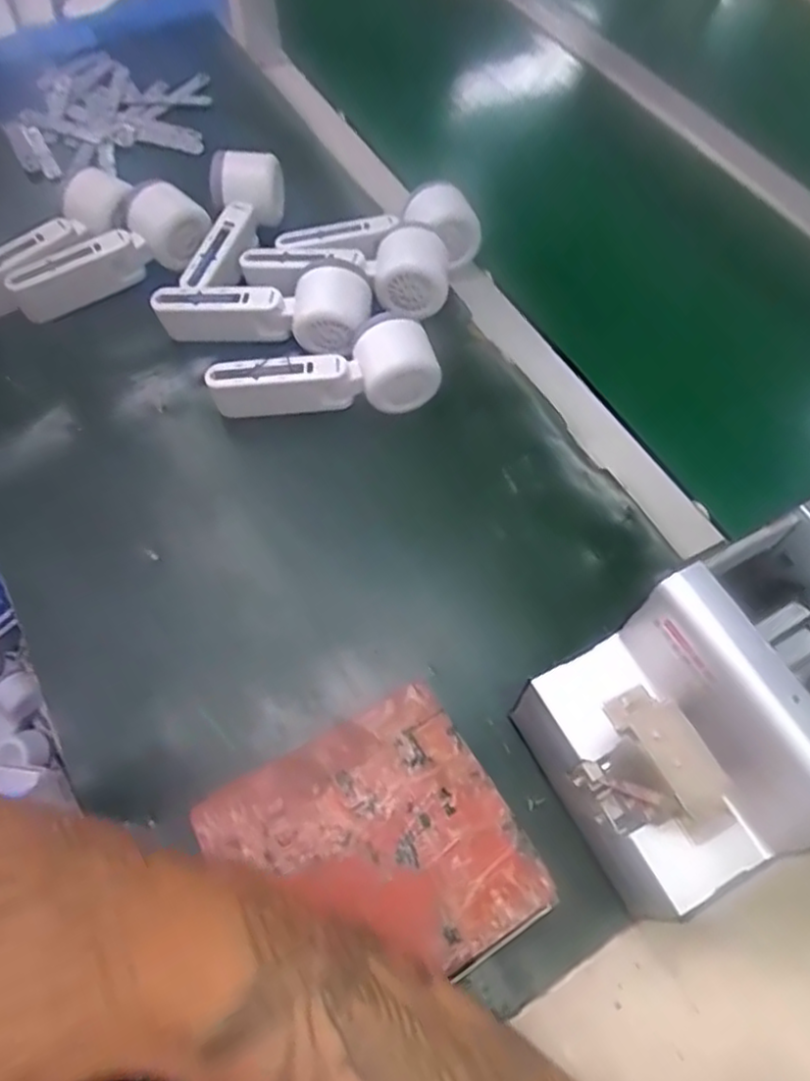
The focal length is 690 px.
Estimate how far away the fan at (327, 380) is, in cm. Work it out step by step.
Opposite edges: (220, 411), (435, 354)
Physical size ≈ 16.8 cm
Size in the image = √((435 - 220)² + (411 - 354)²) = 222 px
Distance from the camera = focal length × physical size / size in the image = 690 × 16.8 / 222 = 52.2 cm
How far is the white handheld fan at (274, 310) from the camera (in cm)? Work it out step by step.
Opposite edges: (158, 320), (372, 293)
Physical size ≈ 16.7 cm
Size in the image = √((372 - 158)² + (320 - 293)²) = 216 px
Distance from the camera = focal length × physical size / size in the image = 690 × 16.7 / 216 = 53.3 cm
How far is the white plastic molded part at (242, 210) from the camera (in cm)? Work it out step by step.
Opposite edges: (255, 151), (219, 285)
Physical size ≈ 11.7 cm
Size in the image = √((255 - 219)² + (285 - 151)²) = 139 px
Distance from the camera = focal length × physical size / size in the image = 690 × 11.7 / 139 = 58.1 cm
